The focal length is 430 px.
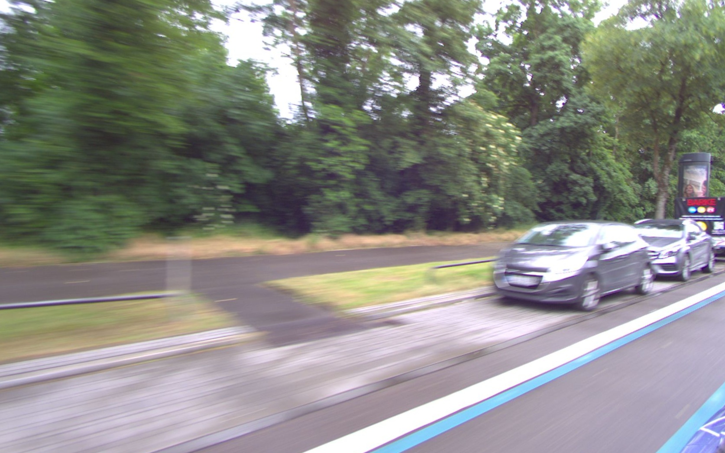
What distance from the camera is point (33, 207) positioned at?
37.7 ft

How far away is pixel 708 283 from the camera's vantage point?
9.81 metres

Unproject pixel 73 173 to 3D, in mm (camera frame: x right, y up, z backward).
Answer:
(-6943, 1237, -10417)

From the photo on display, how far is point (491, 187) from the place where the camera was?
18.6m

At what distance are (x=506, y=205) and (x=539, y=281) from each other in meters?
14.0

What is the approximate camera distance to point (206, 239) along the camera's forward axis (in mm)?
12052

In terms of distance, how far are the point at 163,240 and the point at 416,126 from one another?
9404 mm

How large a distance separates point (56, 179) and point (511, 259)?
10.5m

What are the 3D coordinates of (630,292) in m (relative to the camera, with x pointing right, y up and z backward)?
(5.34, -1.27, -8.51)

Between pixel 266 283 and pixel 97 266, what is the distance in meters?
3.69

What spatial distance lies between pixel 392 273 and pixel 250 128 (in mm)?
7877

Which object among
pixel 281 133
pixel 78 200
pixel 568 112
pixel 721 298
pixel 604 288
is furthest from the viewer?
pixel 568 112

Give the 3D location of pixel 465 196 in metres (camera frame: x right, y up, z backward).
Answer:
(4.30, 1.22, -17.88)

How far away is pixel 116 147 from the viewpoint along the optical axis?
986cm

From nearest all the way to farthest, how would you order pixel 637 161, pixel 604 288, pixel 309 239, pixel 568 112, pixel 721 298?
pixel 604 288
pixel 721 298
pixel 309 239
pixel 568 112
pixel 637 161

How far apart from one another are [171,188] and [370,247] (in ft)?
20.9

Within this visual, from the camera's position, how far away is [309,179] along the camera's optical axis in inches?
558

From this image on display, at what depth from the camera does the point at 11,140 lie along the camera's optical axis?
13.4 meters

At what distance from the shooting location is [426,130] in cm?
1637

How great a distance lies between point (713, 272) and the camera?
11.8m

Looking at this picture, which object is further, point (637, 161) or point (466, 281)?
point (637, 161)

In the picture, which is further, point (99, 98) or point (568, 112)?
point (568, 112)
